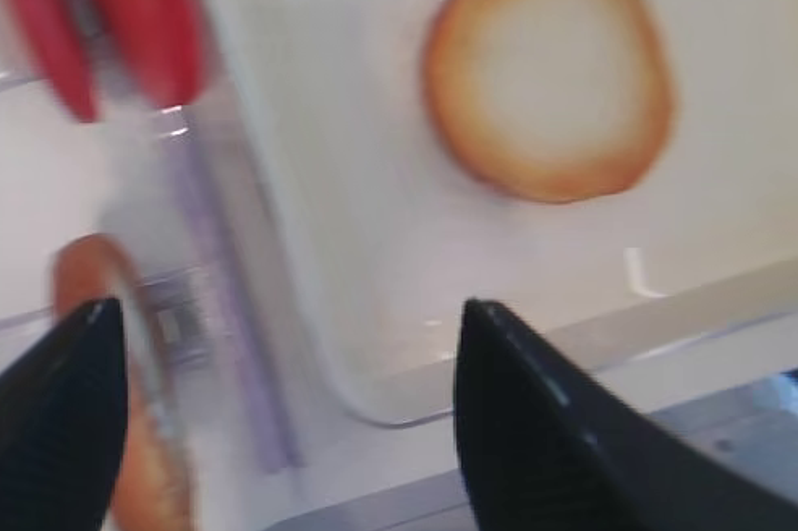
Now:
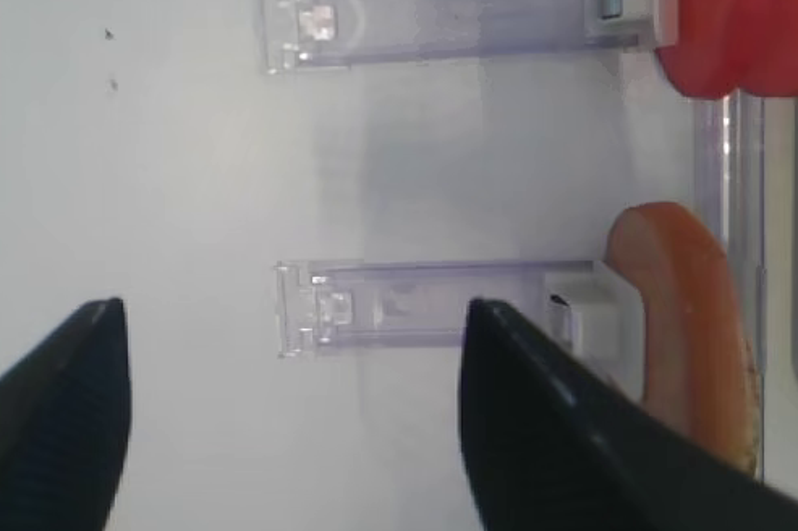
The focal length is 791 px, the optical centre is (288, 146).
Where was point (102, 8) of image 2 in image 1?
out of view
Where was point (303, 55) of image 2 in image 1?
out of view
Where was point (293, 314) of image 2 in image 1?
out of view
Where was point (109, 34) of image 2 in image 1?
out of view
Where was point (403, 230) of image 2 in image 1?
out of view
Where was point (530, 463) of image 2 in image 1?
on the gripper
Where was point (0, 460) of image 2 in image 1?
on the gripper
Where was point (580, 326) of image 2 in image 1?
hidden
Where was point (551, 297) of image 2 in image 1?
hidden
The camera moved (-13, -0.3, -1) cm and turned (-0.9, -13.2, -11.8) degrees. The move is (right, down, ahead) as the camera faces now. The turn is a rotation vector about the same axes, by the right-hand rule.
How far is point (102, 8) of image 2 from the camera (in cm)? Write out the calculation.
Same point in image 1: out of view, so can't triangulate
Depth by eye: about 32.4 cm
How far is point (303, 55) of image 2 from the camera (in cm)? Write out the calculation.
Same point in image 1: out of view, so can't triangulate
Depth by eye: about 31.8 cm
